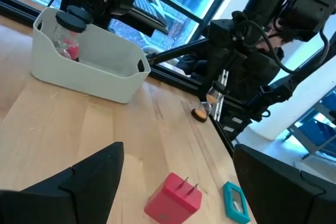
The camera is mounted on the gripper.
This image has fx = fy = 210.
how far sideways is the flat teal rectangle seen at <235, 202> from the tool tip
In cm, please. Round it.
Roughly 11 centimeters to the right for the flat teal rectangle seen at <235, 202>.

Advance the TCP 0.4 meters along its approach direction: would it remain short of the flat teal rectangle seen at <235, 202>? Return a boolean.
False

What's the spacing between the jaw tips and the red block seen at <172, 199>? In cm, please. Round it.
Estimated at 14 centimeters.

